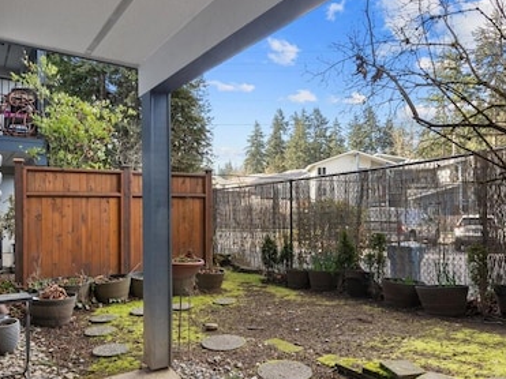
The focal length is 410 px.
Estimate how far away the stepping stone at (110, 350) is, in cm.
354.7
